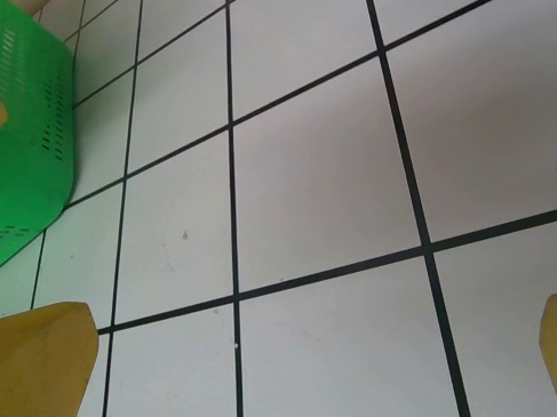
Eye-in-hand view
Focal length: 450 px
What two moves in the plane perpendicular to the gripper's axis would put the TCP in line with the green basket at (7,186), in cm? left: 20.1, then down: 7.8
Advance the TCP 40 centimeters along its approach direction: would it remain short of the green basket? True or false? False.
